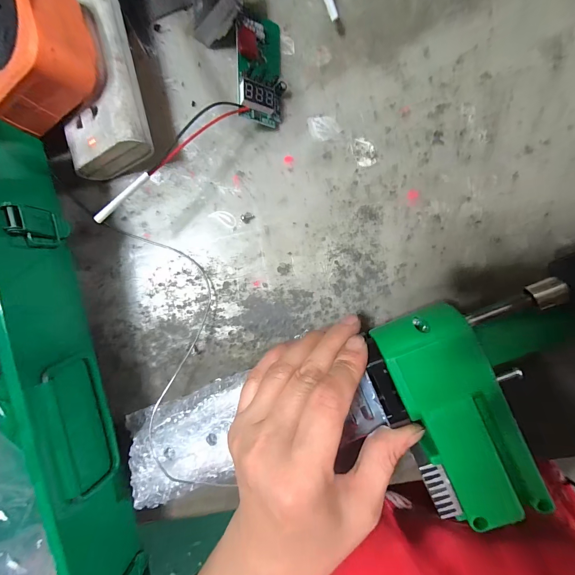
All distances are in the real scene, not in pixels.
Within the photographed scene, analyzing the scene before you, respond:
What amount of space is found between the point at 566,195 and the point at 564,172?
16 mm

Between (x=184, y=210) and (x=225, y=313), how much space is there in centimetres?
8.5

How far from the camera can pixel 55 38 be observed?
0.473ft

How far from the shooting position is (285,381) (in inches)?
6.05

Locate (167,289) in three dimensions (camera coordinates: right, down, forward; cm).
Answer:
(-9.1, 0.1, 21.2)

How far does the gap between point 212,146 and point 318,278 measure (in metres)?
0.128

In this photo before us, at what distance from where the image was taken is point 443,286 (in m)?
0.201

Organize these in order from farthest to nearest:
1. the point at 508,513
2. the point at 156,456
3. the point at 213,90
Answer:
the point at 213,90
the point at 156,456
the point at 508,513

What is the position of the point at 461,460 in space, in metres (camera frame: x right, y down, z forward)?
(0.095, 0.094, 0.150)

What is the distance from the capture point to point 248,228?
0.208m

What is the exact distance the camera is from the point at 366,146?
7.97 inches

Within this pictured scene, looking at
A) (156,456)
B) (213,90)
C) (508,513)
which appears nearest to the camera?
(508,513)

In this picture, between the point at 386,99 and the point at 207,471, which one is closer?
the point at 207,471

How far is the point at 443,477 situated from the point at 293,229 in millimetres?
177

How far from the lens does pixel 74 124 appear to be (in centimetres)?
18.5

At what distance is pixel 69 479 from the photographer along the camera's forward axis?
160 millimetres

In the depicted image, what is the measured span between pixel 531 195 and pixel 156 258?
0.276 meters

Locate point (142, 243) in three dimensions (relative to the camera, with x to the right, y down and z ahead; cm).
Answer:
(-11.1, -3.4, 21.3)

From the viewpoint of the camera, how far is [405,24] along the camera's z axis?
0.201 meters

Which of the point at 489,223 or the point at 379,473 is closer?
the point at 379,473

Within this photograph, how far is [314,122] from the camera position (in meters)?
0.205

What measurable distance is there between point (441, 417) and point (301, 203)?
0.530 ft

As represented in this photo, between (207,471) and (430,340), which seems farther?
(207,471)
